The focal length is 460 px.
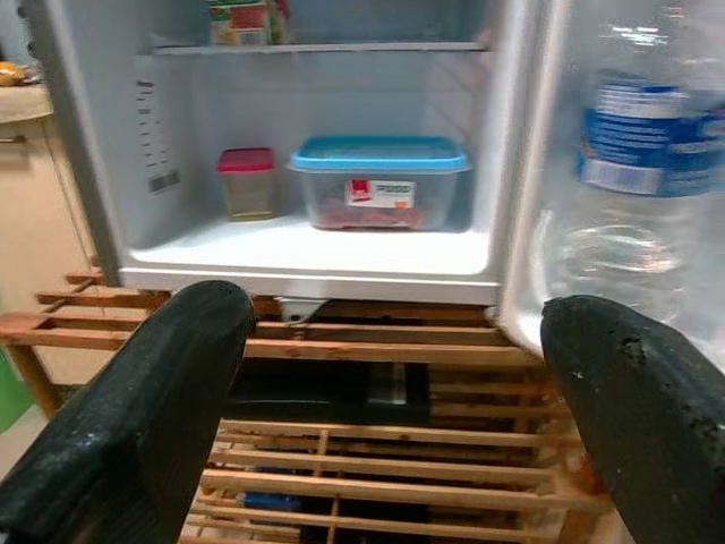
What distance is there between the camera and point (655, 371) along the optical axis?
0.217ft

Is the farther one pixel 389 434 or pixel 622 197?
pixel 389 434

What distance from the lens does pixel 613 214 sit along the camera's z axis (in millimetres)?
213

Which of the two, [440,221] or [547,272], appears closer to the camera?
[547,272]

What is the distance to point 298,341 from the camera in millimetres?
425

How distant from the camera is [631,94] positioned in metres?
0.188

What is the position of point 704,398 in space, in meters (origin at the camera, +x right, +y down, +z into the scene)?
(0.045, 0.017, 0.061)

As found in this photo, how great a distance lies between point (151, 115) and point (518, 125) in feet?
1.213

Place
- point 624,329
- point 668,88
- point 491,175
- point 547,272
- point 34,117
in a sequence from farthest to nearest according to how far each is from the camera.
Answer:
1. point 34,117
2. point 491,175
3. point 547,272
4. point 668,88
5. point 624,329

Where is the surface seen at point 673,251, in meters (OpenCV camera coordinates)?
(0.139, -0.007, 0.205)

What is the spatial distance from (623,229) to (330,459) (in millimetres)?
415

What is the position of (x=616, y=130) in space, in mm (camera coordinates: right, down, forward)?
(109, -58, 197)

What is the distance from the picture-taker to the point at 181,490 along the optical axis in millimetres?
70

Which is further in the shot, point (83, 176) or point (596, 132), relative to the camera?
point (83, 176)

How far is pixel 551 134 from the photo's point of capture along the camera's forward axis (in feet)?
0.725

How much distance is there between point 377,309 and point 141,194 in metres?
0.271

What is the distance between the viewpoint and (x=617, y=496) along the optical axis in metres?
0.075

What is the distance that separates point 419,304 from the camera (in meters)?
0.451

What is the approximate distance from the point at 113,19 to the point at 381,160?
0.909 feet

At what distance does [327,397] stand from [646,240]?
410 millimetres

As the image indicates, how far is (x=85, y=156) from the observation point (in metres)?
0.413

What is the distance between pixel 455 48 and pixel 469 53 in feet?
0.266

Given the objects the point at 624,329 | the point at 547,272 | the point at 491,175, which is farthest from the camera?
the point at 491,175
